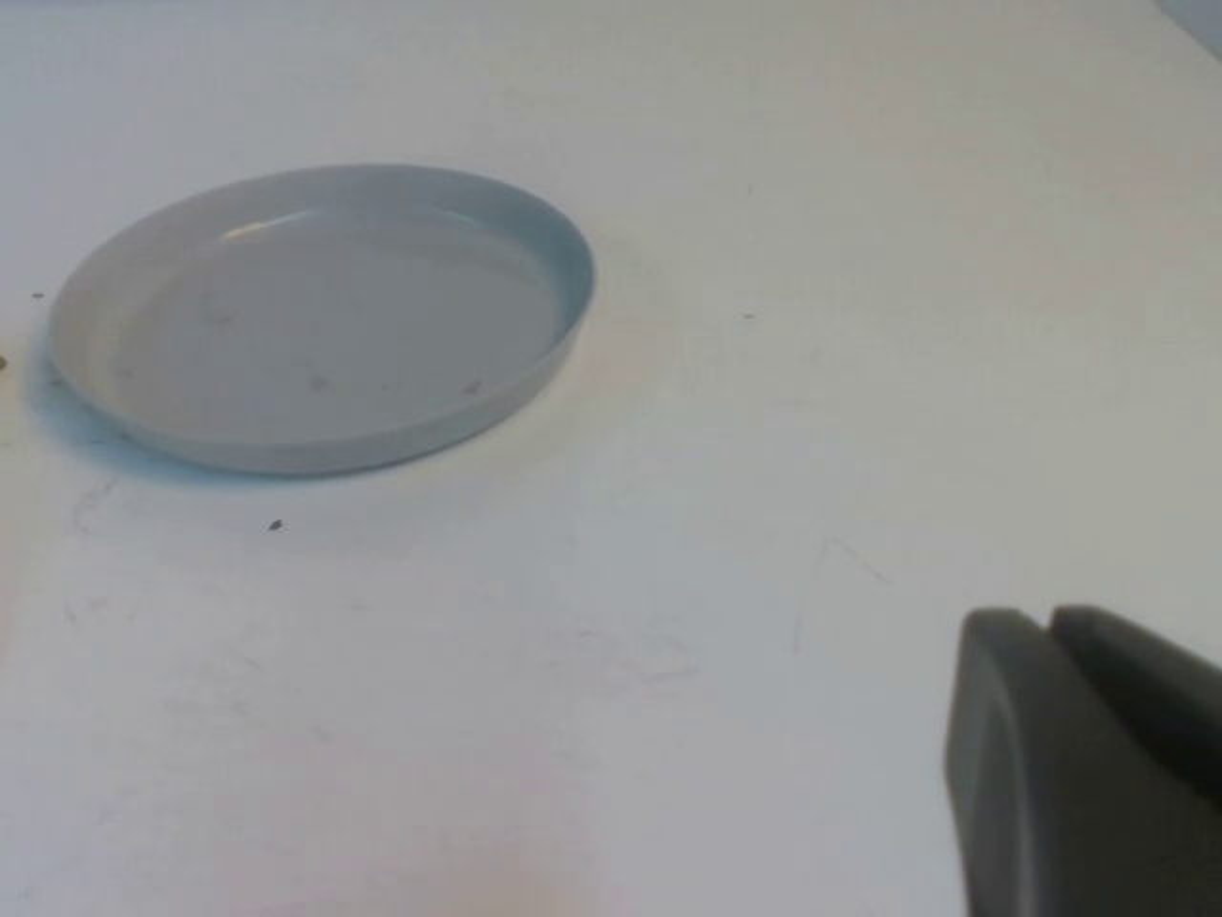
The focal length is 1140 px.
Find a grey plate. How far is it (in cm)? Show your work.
Pixel: (316, 318)
Opposite edges: (48, 319), (583, 319)
Apparent size = 583 - 48 = 535 px
Actual size ~ 18.7 cm
Depth = focal length * actual size / apparent size = 1140 * 18.7 / 535 = 39.8 cm
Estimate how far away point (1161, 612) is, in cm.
31.8
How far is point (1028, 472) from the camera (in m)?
0.364
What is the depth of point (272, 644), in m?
0.308
